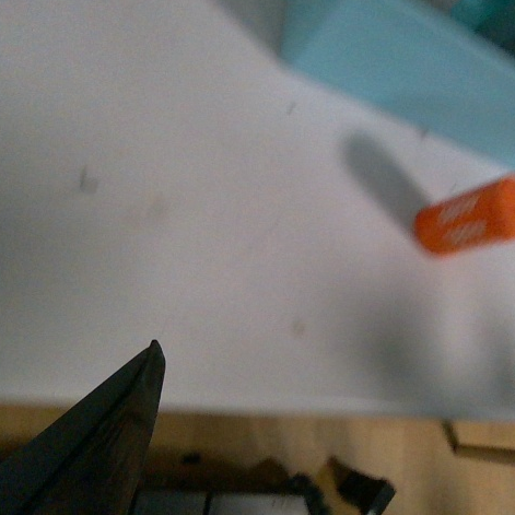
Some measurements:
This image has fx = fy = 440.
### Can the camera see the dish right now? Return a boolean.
false

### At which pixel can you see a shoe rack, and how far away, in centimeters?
not found

